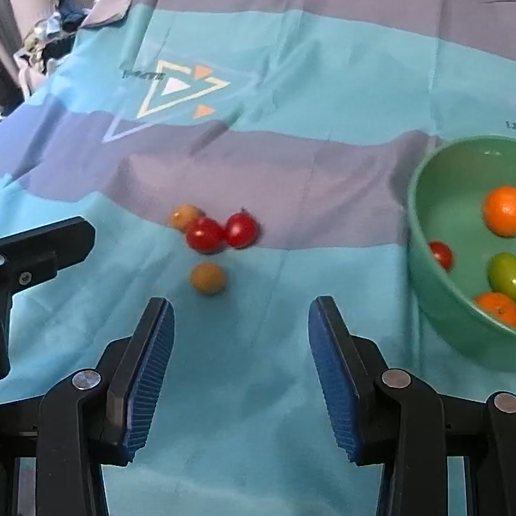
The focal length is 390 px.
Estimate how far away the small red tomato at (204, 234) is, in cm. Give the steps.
Real span ≈ 3.3 cm
Edges: (187, 226), (222, 243)
Span in pixels = √((222 − 187)² + (243 − 226)²) = 39 px
Distance from the camera = focal length × real span ÷ span in pixels = 390 × 3.3 ÷ 39 = 33.0 cm
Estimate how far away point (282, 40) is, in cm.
52.8
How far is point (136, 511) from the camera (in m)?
0.163
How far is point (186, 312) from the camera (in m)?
0.285
